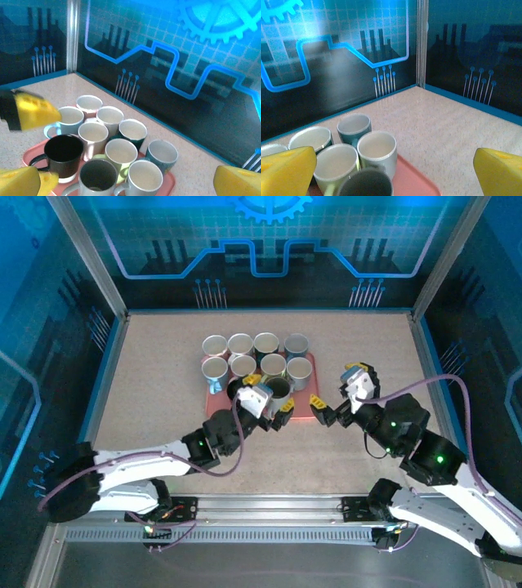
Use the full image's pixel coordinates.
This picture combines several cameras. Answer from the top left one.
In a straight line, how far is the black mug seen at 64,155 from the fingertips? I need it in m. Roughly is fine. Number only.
0.41
